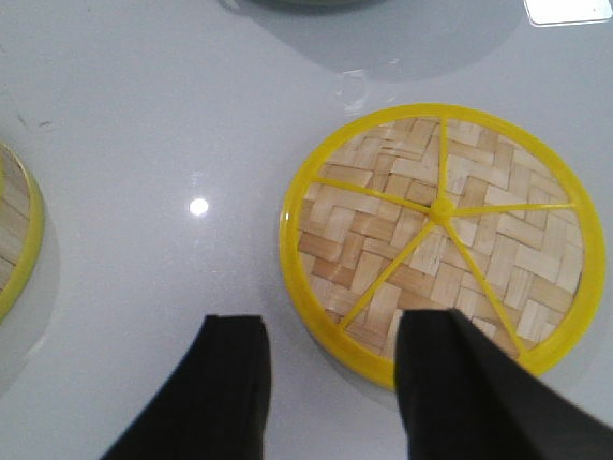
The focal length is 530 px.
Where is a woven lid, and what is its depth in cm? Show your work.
Pixel: (428, 205)
Edges: (281, 257), (599, 227)
Span in the image = sqrt((599 - 281)^2 + (257 - 227)^2) = 319 px
Real span ≈ 21.8 cm
Depth = focal length * real span / span in the image = 530 * 21.8 / 319 = 36.2 cm
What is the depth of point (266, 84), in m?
0.462
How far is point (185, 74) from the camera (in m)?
0.471
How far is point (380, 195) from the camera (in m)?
0.361
